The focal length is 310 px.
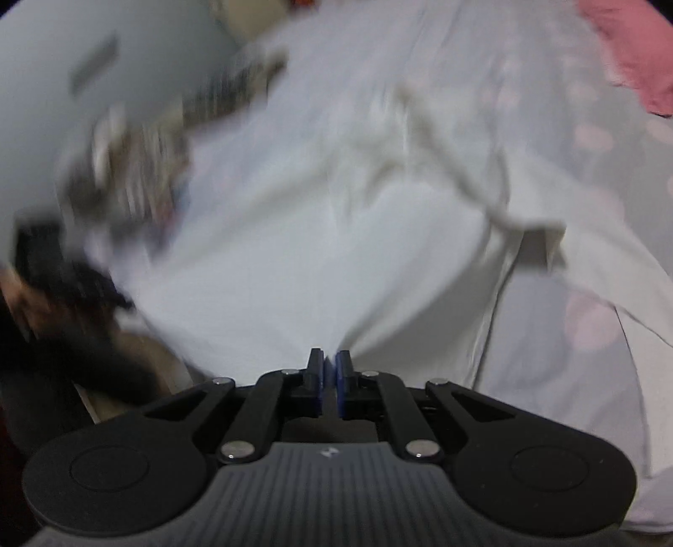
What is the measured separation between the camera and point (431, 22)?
72.6 cm

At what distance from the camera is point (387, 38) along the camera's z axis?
2.448 ft

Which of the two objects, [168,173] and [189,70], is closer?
[168,173]

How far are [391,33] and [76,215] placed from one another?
3.538 ft

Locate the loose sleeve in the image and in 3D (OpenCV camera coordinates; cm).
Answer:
[594,242], at (33.8, -5.4, 29.8)

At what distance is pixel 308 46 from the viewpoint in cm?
94.1

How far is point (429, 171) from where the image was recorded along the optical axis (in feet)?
1.424

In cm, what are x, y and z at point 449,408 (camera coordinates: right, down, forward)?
(3.1, 3.2, 7.4)

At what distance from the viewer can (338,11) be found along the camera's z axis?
1.098 m

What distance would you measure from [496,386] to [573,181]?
31.7 centimetres

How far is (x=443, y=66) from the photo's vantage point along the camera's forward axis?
574 mm

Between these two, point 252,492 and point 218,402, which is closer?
point 252,492

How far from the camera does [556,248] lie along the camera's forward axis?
318 millimetres

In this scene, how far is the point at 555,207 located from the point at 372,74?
1.839ft

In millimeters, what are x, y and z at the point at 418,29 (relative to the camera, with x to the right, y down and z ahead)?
(273, -793, 722)

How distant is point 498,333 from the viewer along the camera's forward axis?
12.32 inches

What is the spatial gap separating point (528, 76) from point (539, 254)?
0.461 metres

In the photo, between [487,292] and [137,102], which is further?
[137,102]
